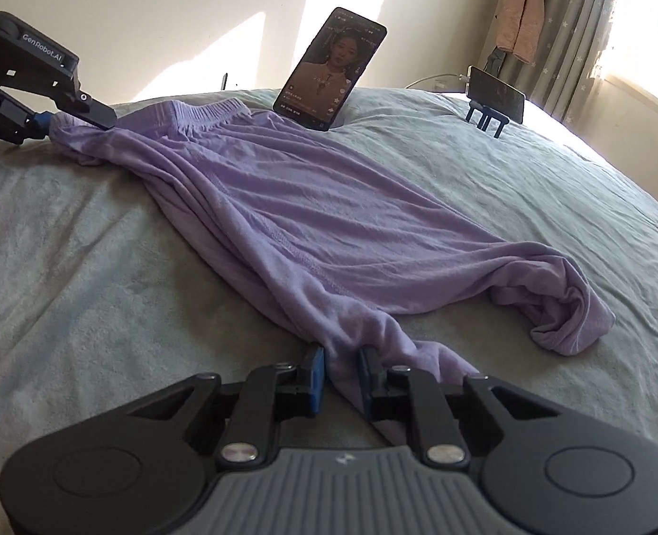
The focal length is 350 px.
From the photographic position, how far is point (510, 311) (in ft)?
0.750

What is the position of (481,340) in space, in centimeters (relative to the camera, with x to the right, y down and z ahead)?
(9.5, 4.6, 20.2)

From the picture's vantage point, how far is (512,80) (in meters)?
1.905

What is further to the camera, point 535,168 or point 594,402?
point 535,168

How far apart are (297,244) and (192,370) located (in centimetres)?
10.6

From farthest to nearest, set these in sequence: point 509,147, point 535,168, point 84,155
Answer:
1. point 509,147
2. point 535,168
3. point 84,155

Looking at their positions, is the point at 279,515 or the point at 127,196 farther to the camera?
the point at 127,196

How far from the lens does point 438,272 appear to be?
0.215m

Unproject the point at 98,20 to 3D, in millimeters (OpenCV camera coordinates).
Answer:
(-594, -621, 580)

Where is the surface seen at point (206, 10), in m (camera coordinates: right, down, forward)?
(-0.364, -0.744, 0.780)

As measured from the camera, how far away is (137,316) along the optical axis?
149 millimetres

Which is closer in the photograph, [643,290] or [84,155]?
[84,155]

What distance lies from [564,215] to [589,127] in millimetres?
2081

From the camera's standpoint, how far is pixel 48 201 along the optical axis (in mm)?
173

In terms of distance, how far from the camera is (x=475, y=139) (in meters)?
0.531

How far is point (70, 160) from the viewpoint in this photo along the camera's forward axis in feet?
0.691

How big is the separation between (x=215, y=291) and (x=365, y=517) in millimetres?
155

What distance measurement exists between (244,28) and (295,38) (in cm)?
22.8

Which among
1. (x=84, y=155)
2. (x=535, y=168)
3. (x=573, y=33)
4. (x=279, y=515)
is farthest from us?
(x=573, y=33)

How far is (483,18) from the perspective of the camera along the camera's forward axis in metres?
1.782

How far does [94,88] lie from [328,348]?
99.3 cm

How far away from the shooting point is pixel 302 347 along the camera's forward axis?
0.158m

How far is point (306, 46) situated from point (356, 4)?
0.302 meters
